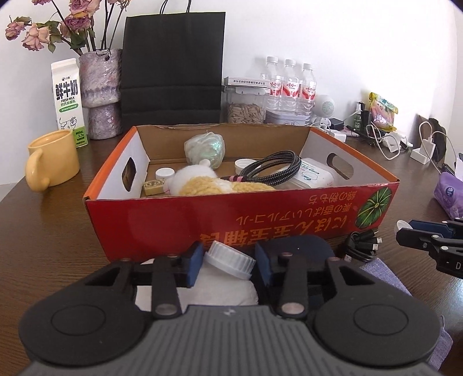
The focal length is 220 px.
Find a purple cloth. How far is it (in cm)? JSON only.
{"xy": [385, 274], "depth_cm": 16.8}
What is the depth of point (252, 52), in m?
0.559
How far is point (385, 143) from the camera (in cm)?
64.0
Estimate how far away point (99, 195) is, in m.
0.155
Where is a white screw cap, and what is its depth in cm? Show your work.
Pixel: (229, 261)
Edge pixels: (208, 250), (251, 271)
Size in the image = sqrt((251 - 208)**2 + (271 - 250)**2) = 48 px
True size ~ 3.5 cm
Depth = focal length * true size / size in the image = 220 * 3.5 / 48 = 16.0 cm
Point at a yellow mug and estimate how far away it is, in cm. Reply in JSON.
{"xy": [52, 162], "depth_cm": 26.4}
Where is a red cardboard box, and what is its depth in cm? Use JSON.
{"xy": [231, 214], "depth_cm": 16.6}
